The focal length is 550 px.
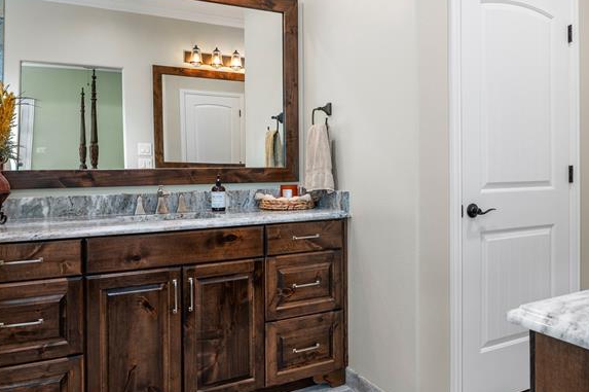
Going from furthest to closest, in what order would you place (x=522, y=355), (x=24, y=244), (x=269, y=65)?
(x=269, y=65)
(x=522, y=355)
(x=24, y=244)

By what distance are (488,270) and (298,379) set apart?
1090mm

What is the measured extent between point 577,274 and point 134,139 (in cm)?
247

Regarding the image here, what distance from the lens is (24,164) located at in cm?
274

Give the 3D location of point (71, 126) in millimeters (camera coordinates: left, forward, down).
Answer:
(1092, 2832, -354)

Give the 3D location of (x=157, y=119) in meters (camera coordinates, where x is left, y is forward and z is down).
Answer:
(0.72, 3.01, -0.41)

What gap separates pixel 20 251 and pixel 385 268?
1542 millimetres

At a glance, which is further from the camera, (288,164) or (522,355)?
(288,164)

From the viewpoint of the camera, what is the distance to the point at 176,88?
3.06 meters

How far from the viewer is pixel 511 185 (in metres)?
2.61

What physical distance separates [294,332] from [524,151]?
147 cm

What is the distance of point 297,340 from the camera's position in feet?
9.20

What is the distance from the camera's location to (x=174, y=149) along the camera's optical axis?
305 cm

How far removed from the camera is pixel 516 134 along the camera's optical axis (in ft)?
8.55

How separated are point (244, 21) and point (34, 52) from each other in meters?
1.09

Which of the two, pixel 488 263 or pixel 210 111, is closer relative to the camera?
pixel 488 263

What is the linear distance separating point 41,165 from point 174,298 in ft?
3.09

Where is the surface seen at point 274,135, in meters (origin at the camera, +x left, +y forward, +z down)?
(0.11, 3.26, -0.36)

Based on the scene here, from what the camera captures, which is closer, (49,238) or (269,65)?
(49,238)

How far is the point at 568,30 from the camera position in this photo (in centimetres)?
274

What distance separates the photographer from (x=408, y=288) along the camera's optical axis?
97.4 inches

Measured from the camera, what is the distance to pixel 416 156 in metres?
2.37

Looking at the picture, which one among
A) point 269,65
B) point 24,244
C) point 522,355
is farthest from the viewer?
point 269,65
